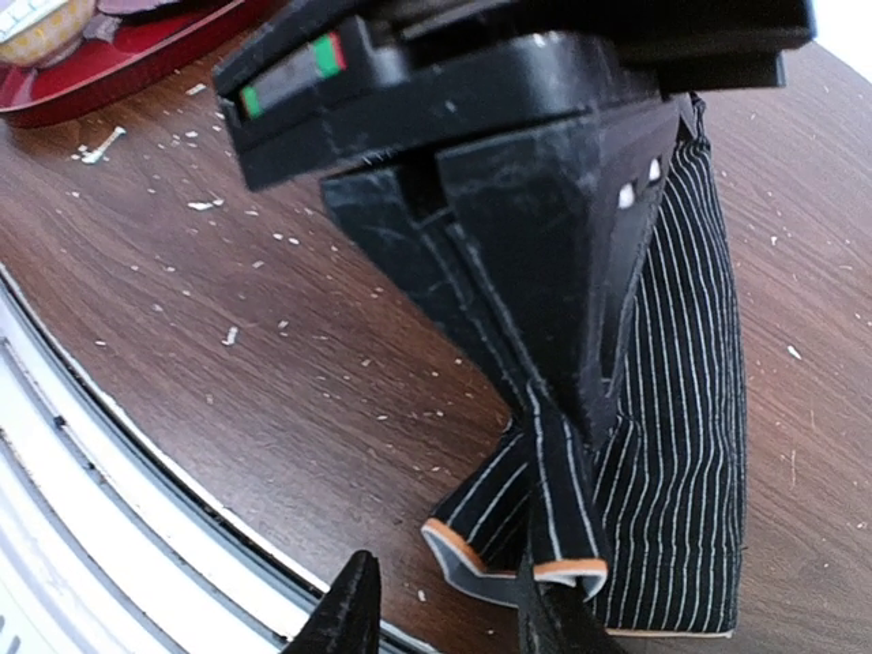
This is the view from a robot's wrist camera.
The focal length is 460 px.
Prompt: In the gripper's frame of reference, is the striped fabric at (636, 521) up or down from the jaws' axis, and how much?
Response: The gripper should go 2.9 cm down.

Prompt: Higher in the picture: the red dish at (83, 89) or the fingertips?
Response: The red dish at (83, 89) is higher in the picture.

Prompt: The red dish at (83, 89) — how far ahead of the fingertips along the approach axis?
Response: Estimated 18.6 cm.

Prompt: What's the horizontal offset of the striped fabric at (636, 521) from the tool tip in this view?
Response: I'd say 6.4 cm right.

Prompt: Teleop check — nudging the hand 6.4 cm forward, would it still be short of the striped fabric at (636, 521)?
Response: no

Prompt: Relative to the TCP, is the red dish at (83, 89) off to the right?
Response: no

